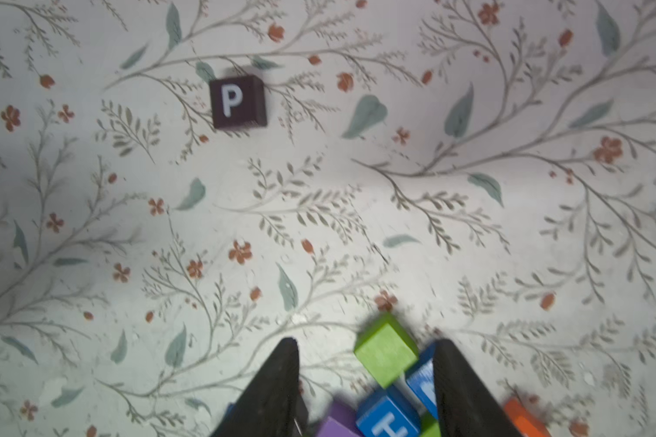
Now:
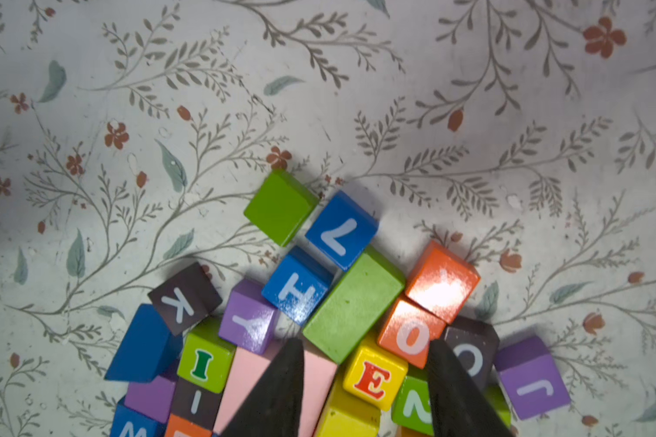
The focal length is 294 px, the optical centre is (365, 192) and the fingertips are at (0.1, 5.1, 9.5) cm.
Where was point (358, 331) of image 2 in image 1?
out of view
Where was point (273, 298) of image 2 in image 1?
[367, 431]
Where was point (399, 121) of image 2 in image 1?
[499, 292]
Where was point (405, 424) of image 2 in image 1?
out of view
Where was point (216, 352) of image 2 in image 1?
out of view
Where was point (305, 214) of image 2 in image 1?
[409, 361]
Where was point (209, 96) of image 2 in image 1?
[333, 236]
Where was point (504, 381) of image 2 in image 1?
out of view
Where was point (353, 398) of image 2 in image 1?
out of view
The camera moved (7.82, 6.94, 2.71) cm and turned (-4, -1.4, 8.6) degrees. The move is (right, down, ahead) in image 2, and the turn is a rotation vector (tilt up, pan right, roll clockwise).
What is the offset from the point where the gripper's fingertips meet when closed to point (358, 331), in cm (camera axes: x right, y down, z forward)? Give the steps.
Match in image 1: out of view, so can't triangulate
Depth by eye ≈ 16.5 cm
Right of the camera ≈ -0.4 cm
Down from the camera ≈ 7.3 cm
Offset = (right, down, depth) − fingertips = (-0.4, 7.3, 16.5) − (0.1, 5.1, 9.5) = (-0.5, 2.2, 7.0) cm
Between the fingers? no
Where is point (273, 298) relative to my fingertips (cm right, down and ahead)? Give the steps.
Match in image 1: (367, 431)
Lens distortion: small
Corrected for the turn = (367, 431) rotated by (4, 1.4, -8.6) degrees = (406, 396)
Shift in x = 406 − 273 = 133 px
Pixels from centre = 406 − 365 = 41 px
Depth = (focal length × move right − pixels from centre × move ahead) ÷ shift = (294 × 7.82 − 41 × 2.71) ÷ 133 = (2299.08 − 111.11) ÷ 133 = 2187.97 ÷ 133 = 16.5 cm
Right of the camera ≈ -5.1 cm
Down from the camera ≈ 5.6 cm
Offset = (right, down, depth) − fingertips = (-5.1, 5.6, 16.5) − (0.1, 5.1, 9.5) = (-5.2, 0.5, 7.0) cm
Between the fingers? no
